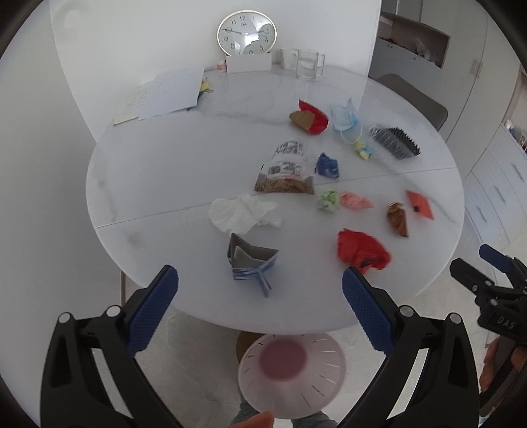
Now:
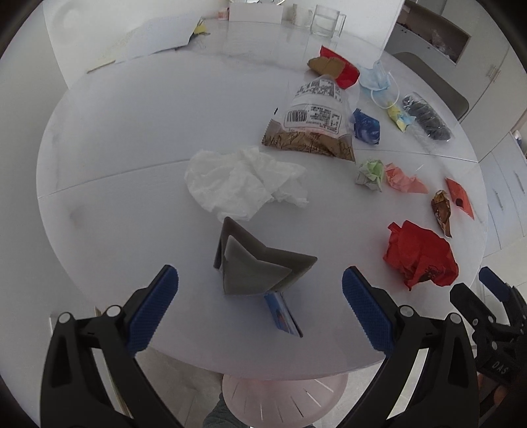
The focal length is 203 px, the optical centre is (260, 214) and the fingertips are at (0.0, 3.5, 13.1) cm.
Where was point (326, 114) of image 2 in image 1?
[293, 166]
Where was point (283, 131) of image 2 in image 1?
[266, 181]
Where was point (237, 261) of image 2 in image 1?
[241, 259]
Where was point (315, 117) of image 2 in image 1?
[286, 169]
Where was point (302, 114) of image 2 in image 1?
[277, 168]
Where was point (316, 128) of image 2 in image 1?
[288, 176]
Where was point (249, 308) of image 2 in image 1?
[248, 285]
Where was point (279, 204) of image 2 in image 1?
[264, 226]
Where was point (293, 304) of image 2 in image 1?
[274, 282]
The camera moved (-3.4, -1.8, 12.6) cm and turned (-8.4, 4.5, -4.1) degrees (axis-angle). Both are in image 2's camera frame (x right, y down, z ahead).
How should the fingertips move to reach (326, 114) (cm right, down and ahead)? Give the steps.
Same point in image 1: (293, 166)
Lens distortion: too large to triangulate
Estimated depth ~ 18.4 cm
Right of the camera ~ 6.9 cm
Down from the camera ~ -10.4 cm
Offset = (right, down, depth) - fingertips = (6.9, -10.4, 18.4) - (0.0, 3.5, 13.1) = (6.9, -13.9, 5.3) cm
Between the fingers? no
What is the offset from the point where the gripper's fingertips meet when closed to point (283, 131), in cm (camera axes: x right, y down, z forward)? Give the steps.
Same point in image 1: (266, 181)
Lens distortion: small
With the camera's turn undone = (266, 181) rotated by (8.4, -4.5, 4.1) degrees = (253, 149)
Shift in x = 253 - 283 = -30 px
Pixels from centre = 253 - 260 = -7 px
Depth = (focal length * move right - pixels from centre * move ahead) / shift = (203 * (-3.4) - (-7) * 12.6) / (-30) = (-690.2 - (-88.2)) / (-30) = -602 / (-30) = 20.1 cm
Right of the camera ~ 2.4 cm
Down from the camera ~ -8.8 cm
Offset = (right, down, depth) - fingertips = (2.4, -8.8, 20.1) - (0.0, 3.5, 13.1) = (2.4, -12.3, 7.0) cm
Between the fingers? no
